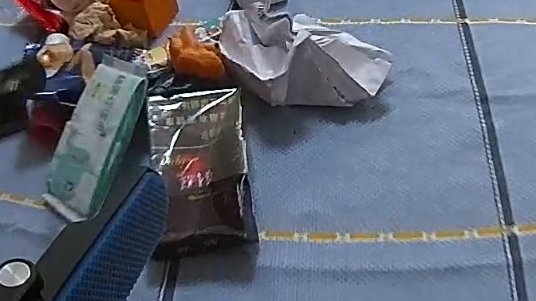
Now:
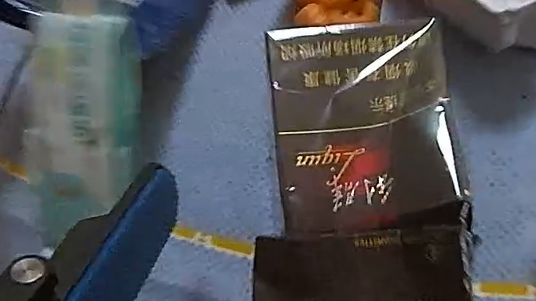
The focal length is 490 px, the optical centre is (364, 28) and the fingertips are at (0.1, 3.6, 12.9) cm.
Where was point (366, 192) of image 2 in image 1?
[198, 179]
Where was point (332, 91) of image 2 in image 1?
[179, 127]
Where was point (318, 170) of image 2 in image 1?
[172, 169]
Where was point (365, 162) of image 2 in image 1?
[197, 164]
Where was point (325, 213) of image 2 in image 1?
[176, 189]
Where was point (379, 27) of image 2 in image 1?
[209, 93]
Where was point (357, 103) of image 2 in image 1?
[193, 133]
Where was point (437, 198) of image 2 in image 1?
[228, 175]
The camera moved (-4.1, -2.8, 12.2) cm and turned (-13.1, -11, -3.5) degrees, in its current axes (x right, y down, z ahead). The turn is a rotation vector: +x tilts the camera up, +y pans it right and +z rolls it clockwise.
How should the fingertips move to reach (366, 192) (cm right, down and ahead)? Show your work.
Same point in image 1: (198, 179)
Lens distortion: too large to triangulate
Depth by eye: about 11.9 cm
Right of the camera = (x - centre x) * depth / focal length = (366 - 364) * 11.9 / 490 = 0.0 cm
Down from the camera = (y - centre y) * depth / focal length = (192 - 28) * 11.9 / 490 = 4.0 cm
From the fingertips = (right, down, depth) - fingertips = (0.0, 4.0, 11.9) - (0.1, 3.6, 12.9) = (-0.1, 0.4, -1.0) cm
If I closed now, would that point be between the fingertips? yes
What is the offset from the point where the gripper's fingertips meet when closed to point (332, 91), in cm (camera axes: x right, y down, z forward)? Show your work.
Same point in image 1: (179, 127)
Lens distortion: too large to triangulate
Depth by eye: about 13.5 cm
Right of the camera = (x - centre x) * depth / focal length = (332 - 364) * 13.5 / 490 = -0.9 cm
Down from the camera = (y - centre y) * depth / focal length = (91 - 28) * 13.5 / 490 = 1.7 cm
From the fingertips = (right, down, depth) - fingertips = (-0.9, 1.7, 13.5) - (0.1, 3.6, 12.9) = (-1.0, -1.9, 0.6) cm
If I closed now, would that point be between the fingertips? maybe
